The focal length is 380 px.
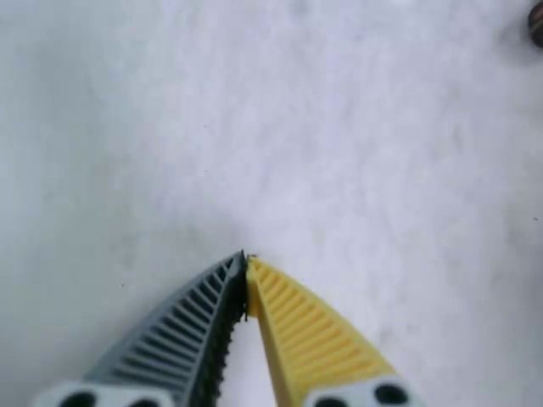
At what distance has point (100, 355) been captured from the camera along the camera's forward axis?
0.134 metres

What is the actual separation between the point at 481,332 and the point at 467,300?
12 millimetres

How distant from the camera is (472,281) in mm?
133

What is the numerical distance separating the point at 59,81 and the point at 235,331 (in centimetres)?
11.1

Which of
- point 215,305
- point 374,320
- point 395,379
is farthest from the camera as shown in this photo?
point 374,320

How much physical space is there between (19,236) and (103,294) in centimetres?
3.7

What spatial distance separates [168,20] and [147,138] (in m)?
0.045

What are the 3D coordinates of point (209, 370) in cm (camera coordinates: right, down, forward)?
(-1.2, 3.8, 8.5)

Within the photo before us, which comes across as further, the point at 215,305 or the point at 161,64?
the point at 161,64

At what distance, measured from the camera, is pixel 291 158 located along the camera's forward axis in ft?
0.454

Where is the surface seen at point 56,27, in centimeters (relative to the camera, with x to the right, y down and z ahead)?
(-7.8, -6.5, 14.5)

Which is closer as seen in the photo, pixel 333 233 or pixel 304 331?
pixel 304 331

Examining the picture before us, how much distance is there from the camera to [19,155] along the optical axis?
141 millimetres

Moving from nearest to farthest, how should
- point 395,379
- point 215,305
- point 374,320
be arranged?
point 395,379, point 215,305, point 374,320

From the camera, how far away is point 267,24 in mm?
143

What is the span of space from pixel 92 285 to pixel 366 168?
0.348ft

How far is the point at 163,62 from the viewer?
0.468 ft

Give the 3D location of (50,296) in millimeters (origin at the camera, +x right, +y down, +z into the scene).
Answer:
(-76, 34, 137)

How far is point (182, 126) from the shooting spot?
0.461 feet

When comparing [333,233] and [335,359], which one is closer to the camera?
[335,359]

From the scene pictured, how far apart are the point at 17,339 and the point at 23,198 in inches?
1.96

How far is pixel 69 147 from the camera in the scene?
0.462 ft

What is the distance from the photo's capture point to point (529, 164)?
0.446 feet
